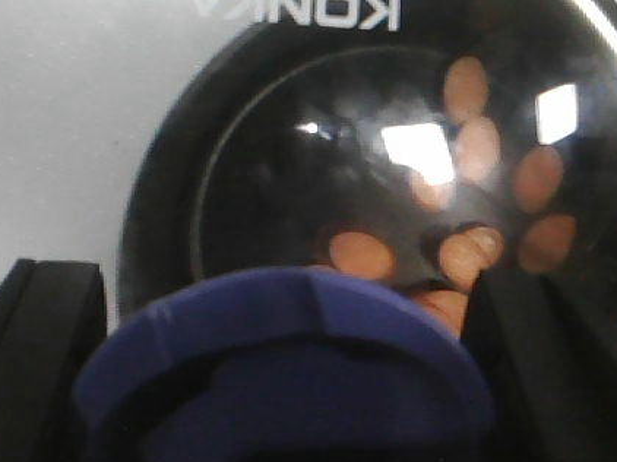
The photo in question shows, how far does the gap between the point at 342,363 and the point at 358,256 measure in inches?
7.33

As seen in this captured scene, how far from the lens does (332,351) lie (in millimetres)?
93

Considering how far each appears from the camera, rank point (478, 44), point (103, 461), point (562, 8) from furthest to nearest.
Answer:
point (478, 44) > point (562, 8) > point (103, 461)

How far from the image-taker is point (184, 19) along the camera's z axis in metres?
0.27

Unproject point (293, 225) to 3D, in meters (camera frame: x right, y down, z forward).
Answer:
(-0.006, -0.002, 0.278)

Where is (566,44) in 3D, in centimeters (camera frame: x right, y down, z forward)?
(6.4, -4.6, 17.8)

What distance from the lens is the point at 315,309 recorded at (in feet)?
0.30

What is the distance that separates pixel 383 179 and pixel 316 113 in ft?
0.12

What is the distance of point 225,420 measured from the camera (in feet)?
0.31

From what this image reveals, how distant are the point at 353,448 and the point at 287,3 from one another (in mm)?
176

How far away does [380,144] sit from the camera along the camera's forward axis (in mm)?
275

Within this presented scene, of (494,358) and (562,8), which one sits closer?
(494,358)

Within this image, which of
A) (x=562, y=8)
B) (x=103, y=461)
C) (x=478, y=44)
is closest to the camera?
(x=103, y=461)

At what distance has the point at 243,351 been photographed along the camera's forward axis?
0.303 feet

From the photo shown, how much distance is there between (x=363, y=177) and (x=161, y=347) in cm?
19.3

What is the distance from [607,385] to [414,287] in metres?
0.19

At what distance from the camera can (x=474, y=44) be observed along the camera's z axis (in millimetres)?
260

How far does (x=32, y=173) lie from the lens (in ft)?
0.90

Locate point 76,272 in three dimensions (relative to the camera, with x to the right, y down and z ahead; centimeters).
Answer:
(-3.4, 0.6, 10.5)

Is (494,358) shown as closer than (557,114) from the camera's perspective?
Yes

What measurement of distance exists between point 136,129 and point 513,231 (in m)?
0.15

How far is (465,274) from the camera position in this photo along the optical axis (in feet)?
0.91

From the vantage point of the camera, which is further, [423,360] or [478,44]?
[478,44]
